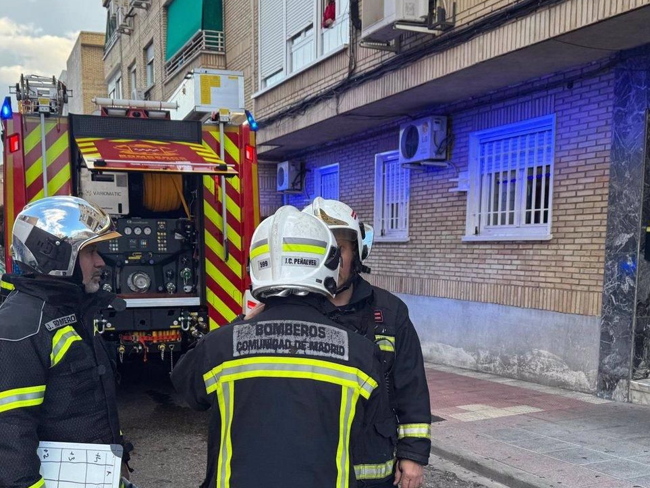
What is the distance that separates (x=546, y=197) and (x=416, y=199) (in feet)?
7.75

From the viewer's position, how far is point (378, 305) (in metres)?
2.72

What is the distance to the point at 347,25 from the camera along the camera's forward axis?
9765 mm

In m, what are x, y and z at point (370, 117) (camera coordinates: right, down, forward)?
(0.71, -2.05, 9.81)

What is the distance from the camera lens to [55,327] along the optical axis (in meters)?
1.99

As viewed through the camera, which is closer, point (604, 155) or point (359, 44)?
point (604, 155)

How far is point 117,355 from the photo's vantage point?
5.93 meters

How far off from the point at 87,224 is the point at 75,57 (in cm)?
3366

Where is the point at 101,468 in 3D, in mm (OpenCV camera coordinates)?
(-763, 764, 1973)

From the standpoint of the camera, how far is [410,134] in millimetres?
9290

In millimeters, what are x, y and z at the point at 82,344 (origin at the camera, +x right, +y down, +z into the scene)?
(-863, 356, 2042)

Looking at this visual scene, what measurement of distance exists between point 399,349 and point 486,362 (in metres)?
6.23

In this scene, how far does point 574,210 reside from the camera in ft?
23.6

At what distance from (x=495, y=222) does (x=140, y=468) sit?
5743 millimetres

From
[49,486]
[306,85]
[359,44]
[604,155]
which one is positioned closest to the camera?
[49,486]

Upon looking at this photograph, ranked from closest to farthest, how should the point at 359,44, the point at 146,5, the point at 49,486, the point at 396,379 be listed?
the point at 49,486
the point at 396,379
the point at 359,44
the point at 146,5

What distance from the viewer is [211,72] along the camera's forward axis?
6772mm

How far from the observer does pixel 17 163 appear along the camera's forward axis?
213 inches

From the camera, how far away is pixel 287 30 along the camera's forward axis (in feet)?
38.3

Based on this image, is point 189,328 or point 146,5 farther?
point 146,5

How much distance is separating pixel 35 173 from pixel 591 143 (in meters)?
5.97

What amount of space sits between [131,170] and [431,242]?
549cm

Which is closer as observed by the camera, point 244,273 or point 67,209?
point 67,209
